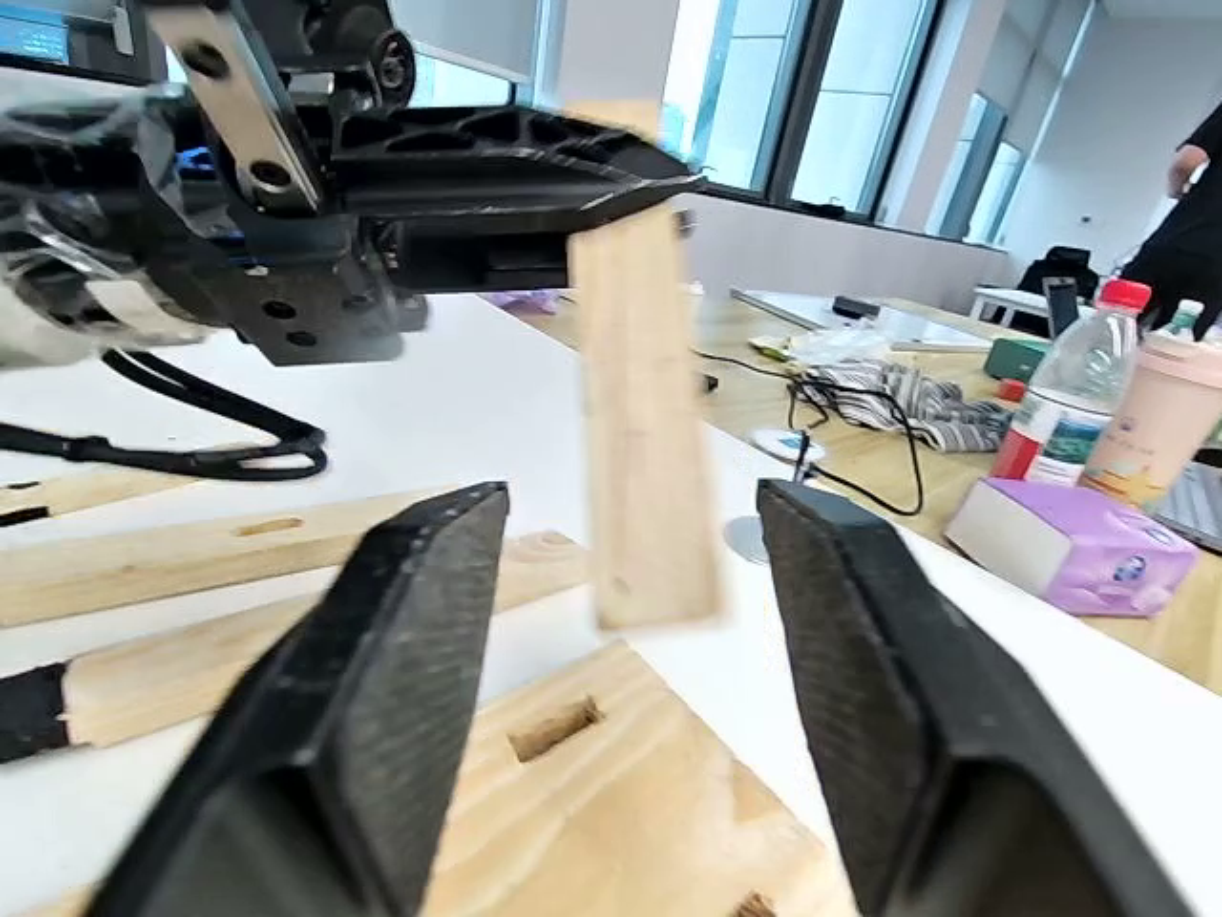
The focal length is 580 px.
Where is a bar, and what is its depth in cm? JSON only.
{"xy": [640, 440], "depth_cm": 12.8}
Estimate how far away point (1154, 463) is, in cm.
53.7
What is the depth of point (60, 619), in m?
0.26
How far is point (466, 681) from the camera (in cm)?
8.1
